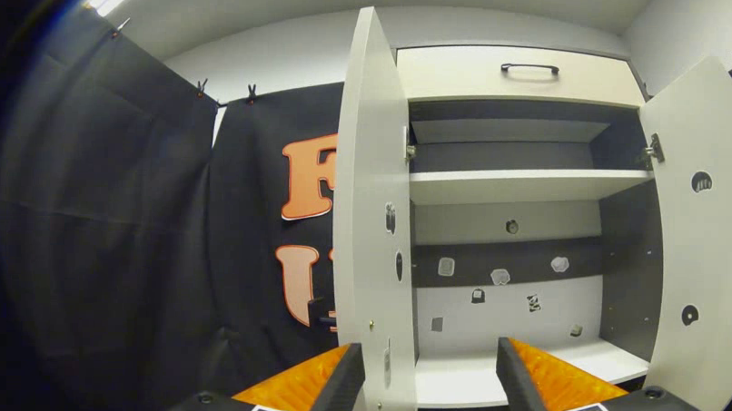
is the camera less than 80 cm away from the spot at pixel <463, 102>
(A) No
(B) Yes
(B)

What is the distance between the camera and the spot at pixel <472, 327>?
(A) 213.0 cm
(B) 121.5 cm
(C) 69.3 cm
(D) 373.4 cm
(C)

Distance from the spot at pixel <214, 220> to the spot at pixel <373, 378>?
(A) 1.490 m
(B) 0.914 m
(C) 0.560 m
(B)

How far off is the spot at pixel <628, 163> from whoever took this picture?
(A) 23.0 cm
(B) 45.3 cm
(B)

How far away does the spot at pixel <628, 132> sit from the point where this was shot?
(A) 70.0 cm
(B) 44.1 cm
(B)

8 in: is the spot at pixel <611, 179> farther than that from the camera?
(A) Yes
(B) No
(A)

